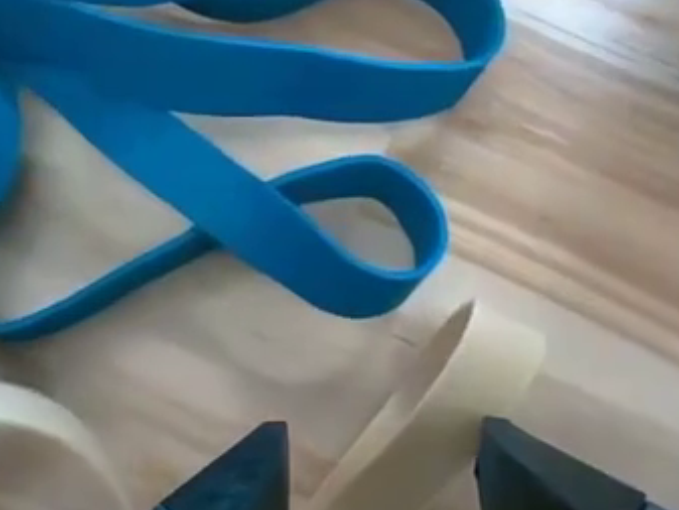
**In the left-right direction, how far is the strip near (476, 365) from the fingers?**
right by 0.6 inches

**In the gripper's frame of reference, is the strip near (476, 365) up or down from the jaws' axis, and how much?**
up by 0.4 inches

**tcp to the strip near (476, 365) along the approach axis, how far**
about 0.4 inches

